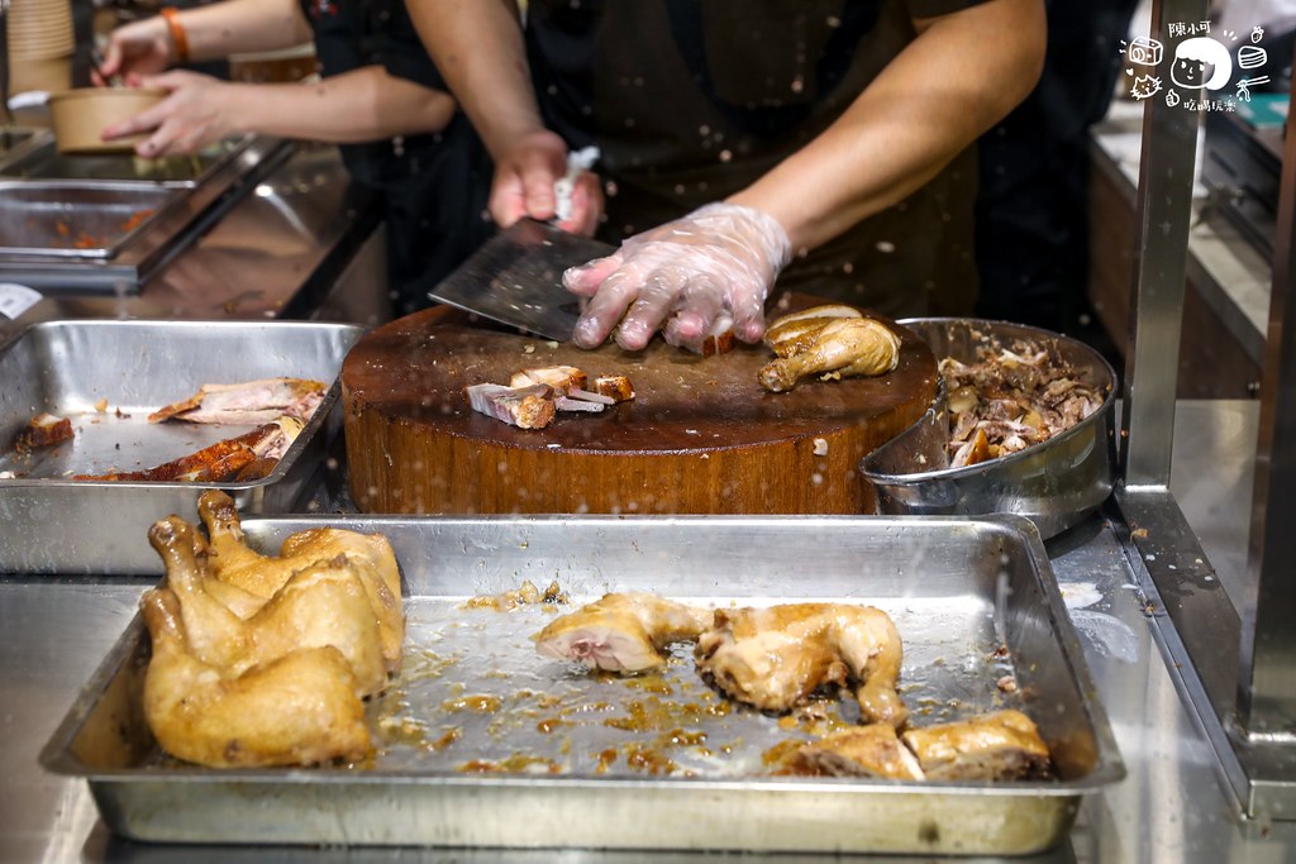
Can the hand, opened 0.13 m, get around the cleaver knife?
yes

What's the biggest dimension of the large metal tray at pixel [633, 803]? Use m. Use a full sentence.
Measured end to end, the large metal tray at pixel [633, 803] is approximately 0.59 m.

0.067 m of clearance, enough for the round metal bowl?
no

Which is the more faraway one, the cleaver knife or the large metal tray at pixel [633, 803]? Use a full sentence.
Of the cleaver knife and the large metal tray at pixel [633, 803], the one sitting further away is the cleaver knife.

